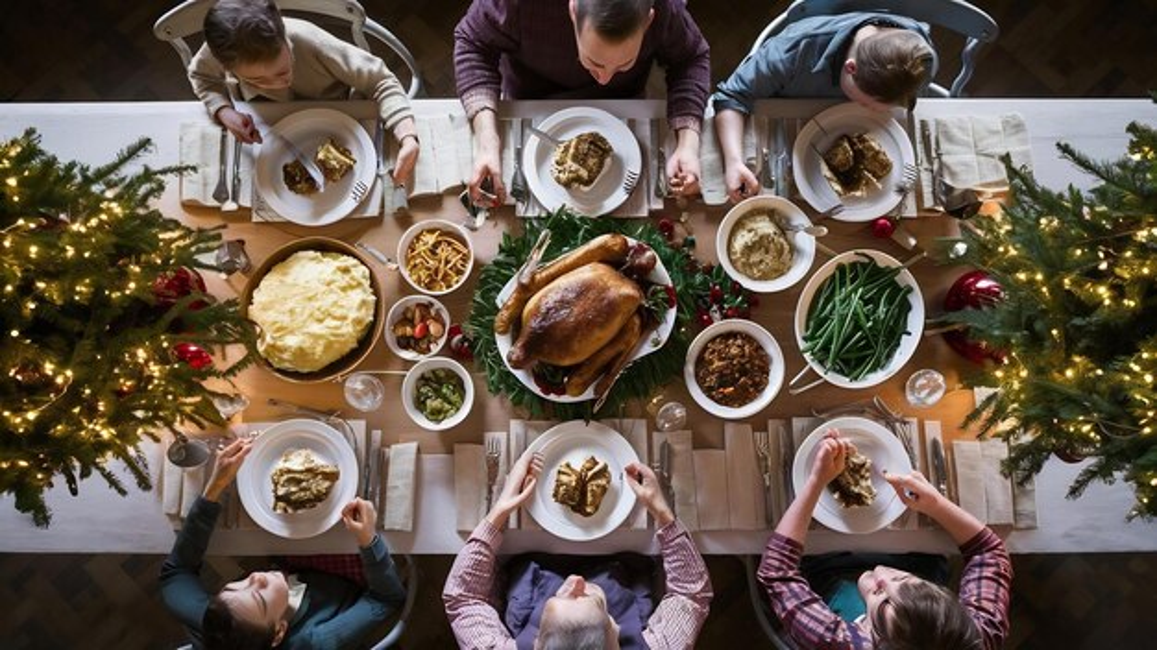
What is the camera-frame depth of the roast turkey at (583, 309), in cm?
175.5
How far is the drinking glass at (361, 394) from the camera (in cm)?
189.4
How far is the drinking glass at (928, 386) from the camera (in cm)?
187.4
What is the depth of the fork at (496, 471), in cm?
190.8
